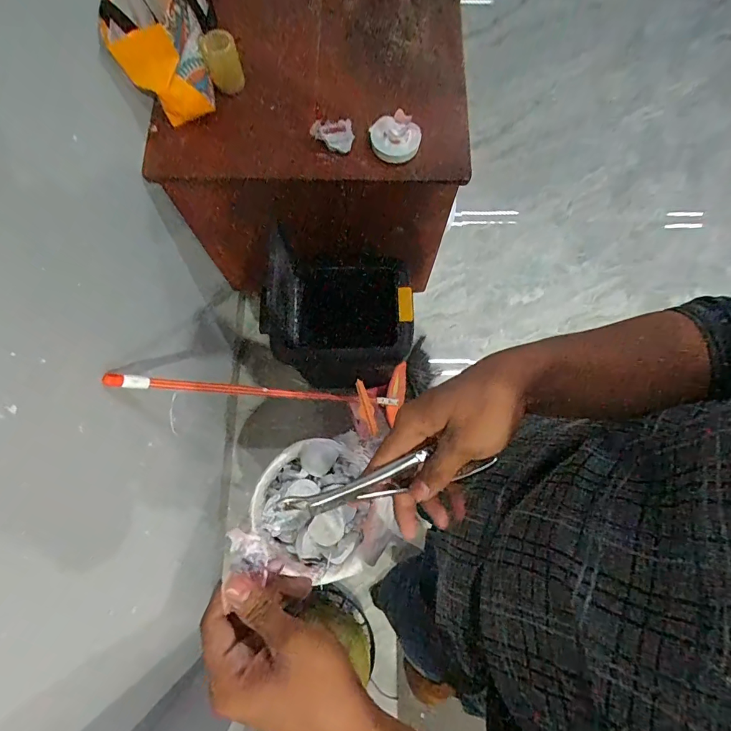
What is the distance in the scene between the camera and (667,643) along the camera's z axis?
235 mm

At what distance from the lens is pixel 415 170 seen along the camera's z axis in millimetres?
868

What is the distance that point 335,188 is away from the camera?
88.6 cm

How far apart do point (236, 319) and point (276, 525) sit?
68.7 centimetres

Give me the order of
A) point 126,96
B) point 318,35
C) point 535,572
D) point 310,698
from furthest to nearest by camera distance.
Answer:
point 318,35
point 126,96
point 535,572
point 310,698

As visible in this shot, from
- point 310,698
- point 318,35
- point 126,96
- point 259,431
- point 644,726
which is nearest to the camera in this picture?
point 644,726

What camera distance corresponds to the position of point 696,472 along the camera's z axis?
260 mm

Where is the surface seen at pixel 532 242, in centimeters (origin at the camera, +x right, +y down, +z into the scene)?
(60.2, -44.4, 153.1)

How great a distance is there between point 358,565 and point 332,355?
54.6cm

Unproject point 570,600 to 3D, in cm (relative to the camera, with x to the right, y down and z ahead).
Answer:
(14.0, 16.0, 28.9)

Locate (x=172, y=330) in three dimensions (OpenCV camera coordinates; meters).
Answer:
(-0.442, -0.081, 0.972)

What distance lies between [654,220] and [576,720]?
1.838 meters

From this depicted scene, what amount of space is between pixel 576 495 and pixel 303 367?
97.4cm

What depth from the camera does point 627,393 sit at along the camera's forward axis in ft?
1.158

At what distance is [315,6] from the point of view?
111.4 cm

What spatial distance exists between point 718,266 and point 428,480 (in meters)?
1.657

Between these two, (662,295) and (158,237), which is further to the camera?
(662,295)

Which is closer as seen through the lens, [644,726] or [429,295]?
[644,726]

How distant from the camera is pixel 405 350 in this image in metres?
1.213

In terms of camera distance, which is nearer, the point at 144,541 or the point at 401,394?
the point at 144,541

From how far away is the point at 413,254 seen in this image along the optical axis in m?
1.028

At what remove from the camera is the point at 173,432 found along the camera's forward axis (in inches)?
38.88

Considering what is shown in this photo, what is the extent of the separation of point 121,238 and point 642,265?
1.593m
